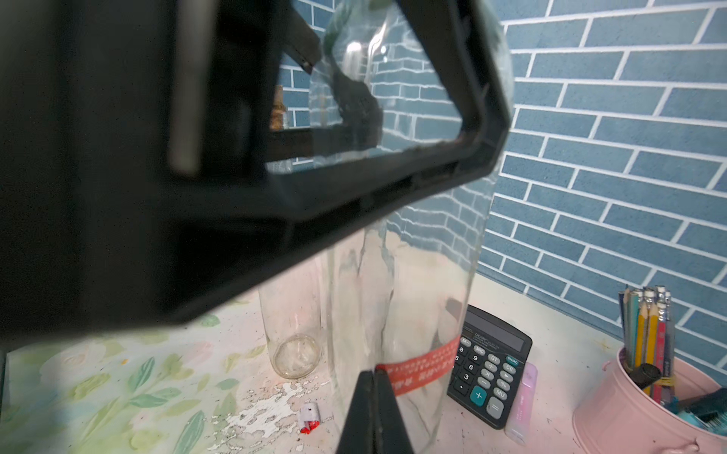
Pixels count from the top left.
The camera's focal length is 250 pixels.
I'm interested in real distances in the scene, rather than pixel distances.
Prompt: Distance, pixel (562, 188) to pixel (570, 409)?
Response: 343mm

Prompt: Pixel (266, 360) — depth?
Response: 385mm

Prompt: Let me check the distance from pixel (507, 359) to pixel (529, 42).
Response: 507mm

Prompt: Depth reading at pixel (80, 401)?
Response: 318mm

